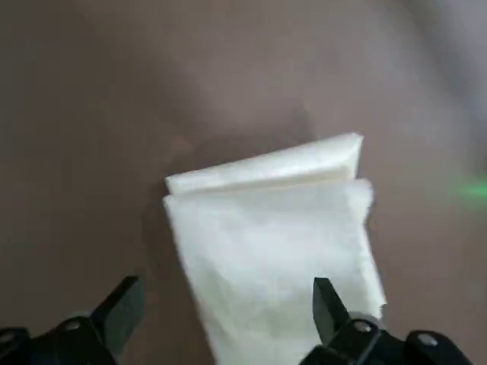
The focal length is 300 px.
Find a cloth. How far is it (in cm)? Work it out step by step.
Pixel: (266, 223)
Opposite edges: (189, 280), (367, 238)
Span in pixels = √((367 - 189)² + (280 - 238)²) = 183 px
Real span ≈ 14.8 cm
Distance from the camera = focal length · real span / span in pixels = 300 · 14.8 / 183 = 24.3 cm
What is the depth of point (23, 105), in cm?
20.3
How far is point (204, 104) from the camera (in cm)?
27.0
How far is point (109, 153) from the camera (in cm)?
22.9
